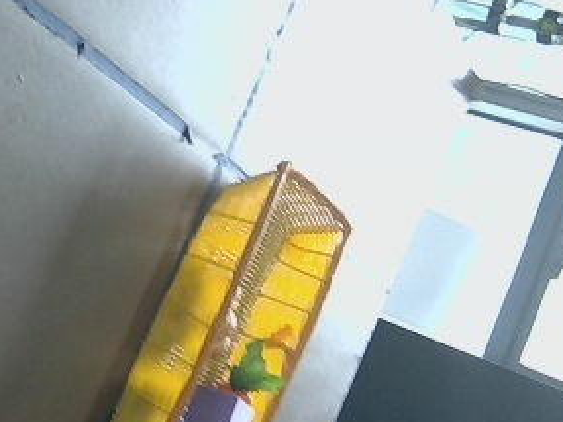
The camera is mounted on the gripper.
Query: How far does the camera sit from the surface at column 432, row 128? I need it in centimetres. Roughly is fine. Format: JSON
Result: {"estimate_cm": 151}
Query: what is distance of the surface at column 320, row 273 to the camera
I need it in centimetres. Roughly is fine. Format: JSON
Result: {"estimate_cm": 106}
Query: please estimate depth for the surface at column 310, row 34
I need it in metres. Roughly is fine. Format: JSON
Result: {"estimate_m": 0.94}
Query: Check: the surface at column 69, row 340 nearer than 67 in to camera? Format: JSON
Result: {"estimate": true}
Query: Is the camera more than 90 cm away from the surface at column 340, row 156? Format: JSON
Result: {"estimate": true}
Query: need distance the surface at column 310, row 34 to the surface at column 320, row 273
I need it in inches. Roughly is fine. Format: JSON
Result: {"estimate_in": 11}
